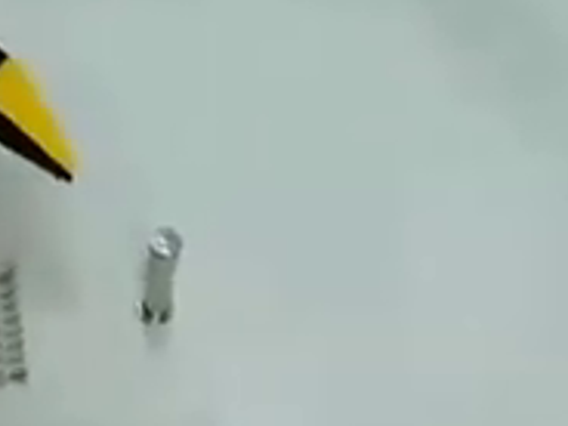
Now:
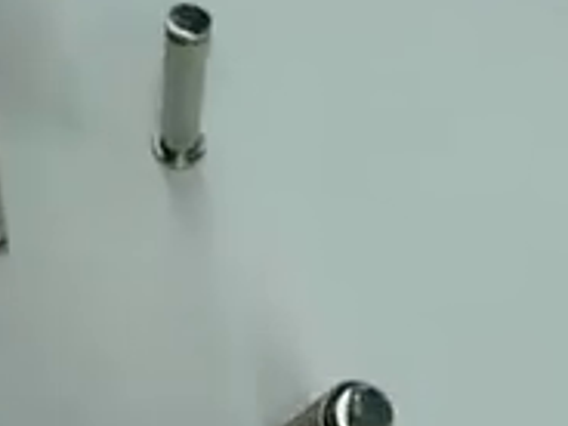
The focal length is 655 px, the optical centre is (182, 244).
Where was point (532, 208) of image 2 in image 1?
[428, 361]
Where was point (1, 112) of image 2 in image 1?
[24, 272]
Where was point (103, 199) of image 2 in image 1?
[99, 348]
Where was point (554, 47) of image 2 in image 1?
[471, 217]
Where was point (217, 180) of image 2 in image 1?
[184, 338]
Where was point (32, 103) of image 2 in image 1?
[48, 267]
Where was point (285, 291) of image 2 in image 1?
[228, 424]
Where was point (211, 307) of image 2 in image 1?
out of view
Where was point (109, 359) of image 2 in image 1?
out of view
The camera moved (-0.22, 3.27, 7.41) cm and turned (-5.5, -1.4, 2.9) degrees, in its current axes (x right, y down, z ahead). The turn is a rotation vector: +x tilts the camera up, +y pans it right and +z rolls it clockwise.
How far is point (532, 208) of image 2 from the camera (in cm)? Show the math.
Match in image 1: (428, 361)
Lens distortion: too large to triangulate
Depth ≈ 20.7 cm
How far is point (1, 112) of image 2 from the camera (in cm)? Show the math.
Match in image 1: (24, 272)
Lens distortion: too large to triangulate
Depth ≈ 21.2 cm
